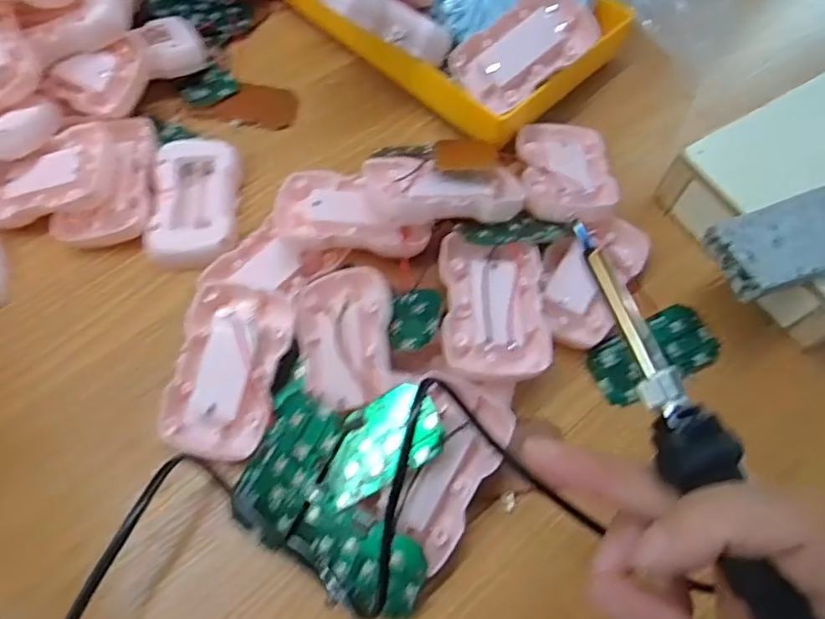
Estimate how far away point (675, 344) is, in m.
0.35
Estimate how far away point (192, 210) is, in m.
0.37
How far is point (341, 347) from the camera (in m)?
0.32
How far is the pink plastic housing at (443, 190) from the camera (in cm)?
35.3
